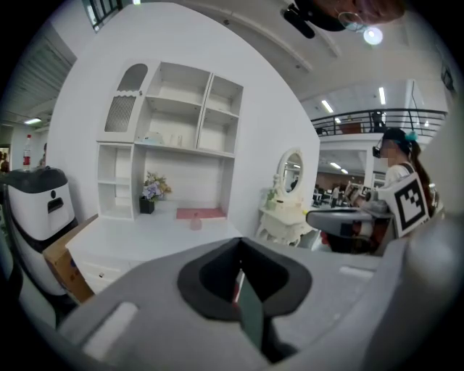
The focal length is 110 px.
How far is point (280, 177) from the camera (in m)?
1.323
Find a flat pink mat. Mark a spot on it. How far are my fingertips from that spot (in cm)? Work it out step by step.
Where the fingertips would meet: pixel (241, 234), depth ≈ 11.0 cm
Flat pink mat: pixel (201, 214), depth ≈ 90.8 cm
Ahead = object depth - fingertip depth = 90.8 - 11.0 = 79.8 cm
Right of the fingertips ≈ -28.7 cm
Down from the fingertips ≈ 20.6 cm
Straight-line distance = √(ahead² + right² + down²) = √(79.8² + (-28.7)² + 20.6²) = 87.3 cm
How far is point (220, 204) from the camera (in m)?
1.081
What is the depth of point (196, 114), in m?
0.769
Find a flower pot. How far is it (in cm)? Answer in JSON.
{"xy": [148, 193], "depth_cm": 66.7}
